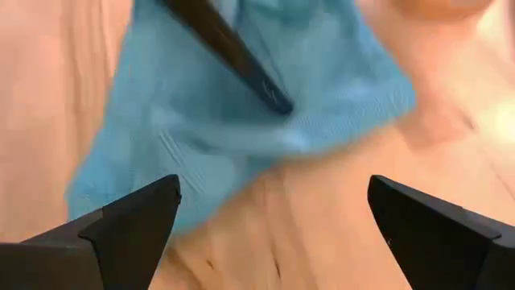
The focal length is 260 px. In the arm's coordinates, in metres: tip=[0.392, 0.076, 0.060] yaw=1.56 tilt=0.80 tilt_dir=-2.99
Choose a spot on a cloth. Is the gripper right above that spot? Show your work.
Cloth: at (190, 128)
Spot straight below the gripper: (290, 214)
Error right in the image ~ -0.067 m
Error up in the image ~ 0.059 m
Image right, in the arm's axes = (cos(yaw), sin(yaw)) = (cos(1.56), sin(1.56)) = (0.011, 1.000)
Image up, in the arm's axes = (-sin(yaw), cos(yaw)) = (-1.000, 0.011)
Move = error right * image right + error up * image up = -0.067 * (0.011, 1.000) + 0.059 * (-1.000, 0.011) = (-0.060, -0.066) m
Goal = tip + move = (0.392, 0.076) + (-0.060, -0.066) = (0.332, 0.010) m
Distance to move = sqrt((-0.060)**2 + (-0.066)**2) = 0.089 m
Lined up (within 0.02 m)? 0.089 >= 0.02, so no
